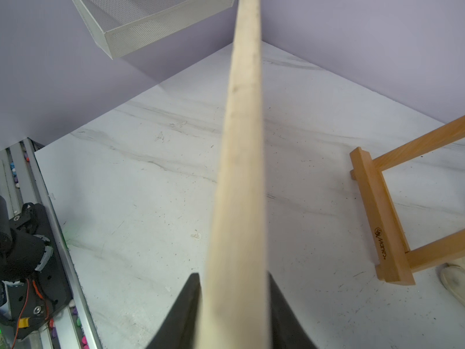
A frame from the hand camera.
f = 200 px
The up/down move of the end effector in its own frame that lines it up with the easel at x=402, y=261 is 0.12 m down.
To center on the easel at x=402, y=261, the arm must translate right.
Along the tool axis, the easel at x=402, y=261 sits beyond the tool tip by 0.11 m.
